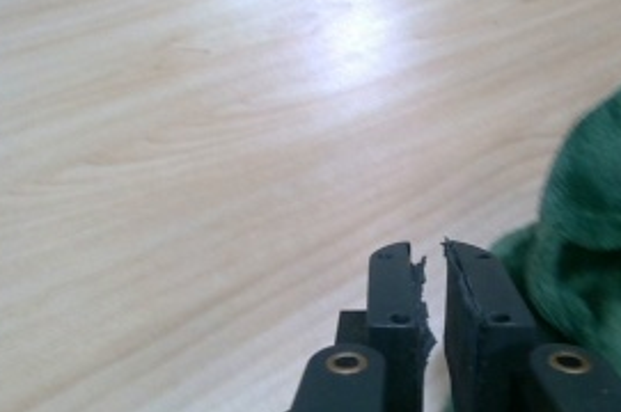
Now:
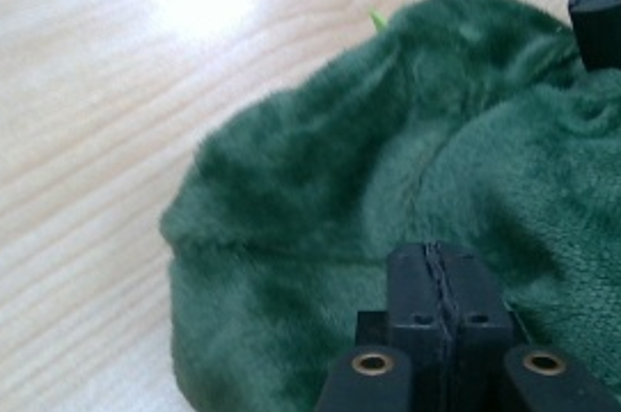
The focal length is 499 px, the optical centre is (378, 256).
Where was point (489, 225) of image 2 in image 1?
moved
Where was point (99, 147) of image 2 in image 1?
[373, 235]
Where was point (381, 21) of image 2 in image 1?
hidden
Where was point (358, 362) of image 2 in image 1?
on the gripper
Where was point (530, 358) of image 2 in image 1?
on the gripper
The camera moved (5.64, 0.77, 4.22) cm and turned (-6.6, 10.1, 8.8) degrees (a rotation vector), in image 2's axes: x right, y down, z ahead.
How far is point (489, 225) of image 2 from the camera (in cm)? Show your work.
In image 1: it moved, so can't triangulate
Depth ≈ 10.7 cm
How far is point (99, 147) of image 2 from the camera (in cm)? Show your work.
In image 1: (373, 235)
Lens distortion: small
Without the rotation = (373, 235) rotated by (6.6, -10.1, -8.8) degrees = (276, 184)
Shift in x = 276 − 99 = 177 px
Pixels from centre = 276 − 378 = -102 px
Depth = (focal length × move right − pixels from centre × move ahead) ÷ shift = (499 × 5.64 − (-102) × 4.22) ÷ 177 = (2814.36 − (-430.44)) ÷ 177 = 3244.8 ÷ 177 = 18.3 cm
